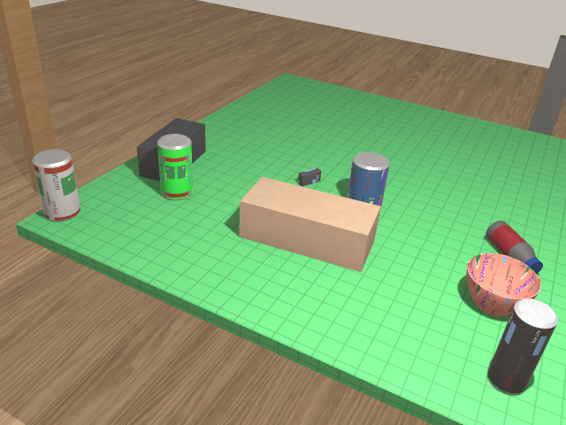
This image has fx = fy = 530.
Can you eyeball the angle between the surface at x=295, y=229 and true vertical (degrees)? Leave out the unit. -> 0
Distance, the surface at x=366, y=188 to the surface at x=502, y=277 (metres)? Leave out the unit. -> 0.301
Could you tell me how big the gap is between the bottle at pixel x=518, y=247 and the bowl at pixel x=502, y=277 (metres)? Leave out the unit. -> 0.051
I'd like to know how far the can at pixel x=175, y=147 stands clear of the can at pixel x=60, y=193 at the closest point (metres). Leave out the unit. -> 0.159
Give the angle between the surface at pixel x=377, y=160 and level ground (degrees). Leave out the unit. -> 0
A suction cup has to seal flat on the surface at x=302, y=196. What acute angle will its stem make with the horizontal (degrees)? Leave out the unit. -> 90
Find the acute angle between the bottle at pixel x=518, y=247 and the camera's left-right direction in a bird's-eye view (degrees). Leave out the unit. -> 75
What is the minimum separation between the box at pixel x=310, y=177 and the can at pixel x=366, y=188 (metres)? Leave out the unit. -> 0.089
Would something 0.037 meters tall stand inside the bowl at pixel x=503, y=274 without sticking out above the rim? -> Yes
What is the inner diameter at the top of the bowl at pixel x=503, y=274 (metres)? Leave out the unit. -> 0.111
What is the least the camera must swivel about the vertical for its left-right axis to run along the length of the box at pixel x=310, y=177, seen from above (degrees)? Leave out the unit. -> 34
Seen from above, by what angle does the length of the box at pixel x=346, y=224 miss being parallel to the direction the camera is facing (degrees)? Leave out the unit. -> 71
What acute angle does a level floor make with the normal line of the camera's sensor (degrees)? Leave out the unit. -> 33
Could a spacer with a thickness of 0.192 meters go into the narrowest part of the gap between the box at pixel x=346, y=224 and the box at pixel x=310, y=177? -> No
